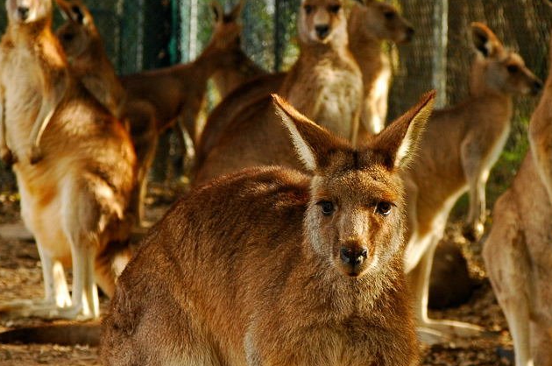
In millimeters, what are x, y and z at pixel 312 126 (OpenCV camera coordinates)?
(90, -140, 5660)

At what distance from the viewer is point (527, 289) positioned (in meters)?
10.3

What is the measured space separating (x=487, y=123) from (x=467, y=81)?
10.9 ft

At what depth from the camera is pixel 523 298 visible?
10204 millimetres

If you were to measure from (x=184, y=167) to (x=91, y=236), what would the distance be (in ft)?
33.4

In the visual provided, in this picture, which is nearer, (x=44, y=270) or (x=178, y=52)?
(x=44, y=270)

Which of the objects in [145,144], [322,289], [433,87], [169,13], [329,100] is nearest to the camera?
[322,289]

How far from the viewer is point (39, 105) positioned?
12586 millimetres

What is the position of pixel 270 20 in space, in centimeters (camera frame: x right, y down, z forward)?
(-5, -149, 2095)

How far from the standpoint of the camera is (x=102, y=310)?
42.5 feet

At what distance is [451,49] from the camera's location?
659 inches

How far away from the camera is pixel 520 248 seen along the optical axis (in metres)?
10.3

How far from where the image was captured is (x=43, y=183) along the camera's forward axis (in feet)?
39.7

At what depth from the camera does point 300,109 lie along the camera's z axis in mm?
12072

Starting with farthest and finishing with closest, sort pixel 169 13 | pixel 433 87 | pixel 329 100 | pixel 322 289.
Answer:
pixel 169 13 > pixel 433 87 > pixel 329 100 > pixel 322 289

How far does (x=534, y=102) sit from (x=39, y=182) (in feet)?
12.5

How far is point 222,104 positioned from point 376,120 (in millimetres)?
1349

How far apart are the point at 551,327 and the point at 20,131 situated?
361cm

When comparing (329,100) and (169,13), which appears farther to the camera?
(169,13)

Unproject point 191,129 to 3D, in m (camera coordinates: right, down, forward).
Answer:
(-0.70, -0.45, 18.94)

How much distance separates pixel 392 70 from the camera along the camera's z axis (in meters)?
17.6

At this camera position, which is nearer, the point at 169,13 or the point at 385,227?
the point at 385,227

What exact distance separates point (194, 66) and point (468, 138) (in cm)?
597
